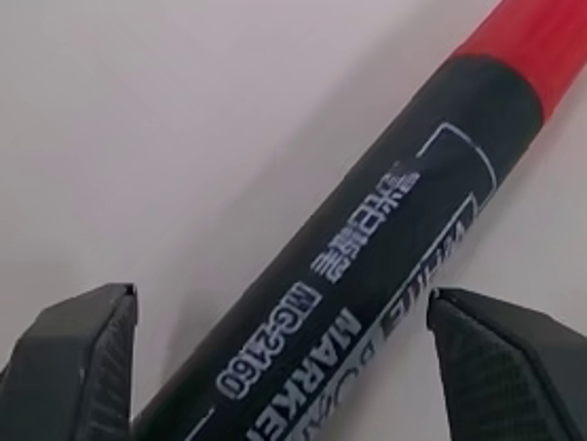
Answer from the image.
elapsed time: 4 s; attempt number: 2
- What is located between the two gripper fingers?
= A black and red marker
- How far away from the viewer does the surface at (353,425) sit? Report lengths in metres.
= 0.108
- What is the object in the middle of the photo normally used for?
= It is used for writing or drawing, usually on a whiteboard.
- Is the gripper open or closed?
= Open
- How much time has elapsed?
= 4 s
